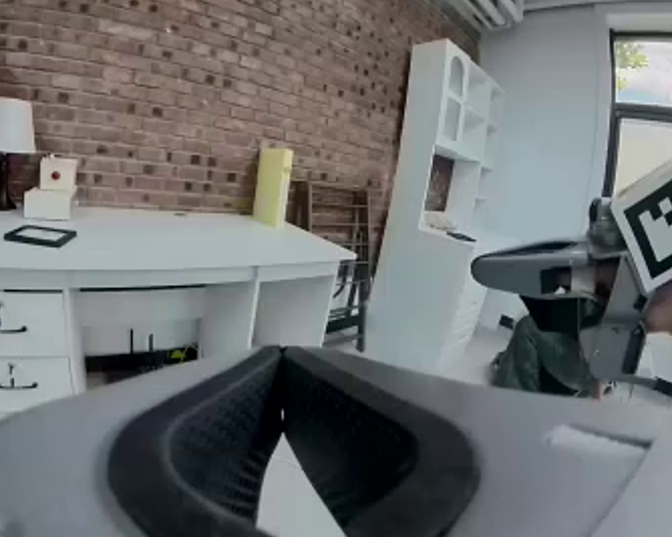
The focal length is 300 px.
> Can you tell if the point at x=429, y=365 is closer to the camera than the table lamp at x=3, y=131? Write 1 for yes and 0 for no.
0
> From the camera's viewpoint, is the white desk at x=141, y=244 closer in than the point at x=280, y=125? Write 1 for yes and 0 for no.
1
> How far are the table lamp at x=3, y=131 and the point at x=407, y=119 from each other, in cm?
201.6 cm.
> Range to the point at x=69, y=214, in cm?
69.9 cm.
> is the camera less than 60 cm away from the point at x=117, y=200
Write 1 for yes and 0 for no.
0
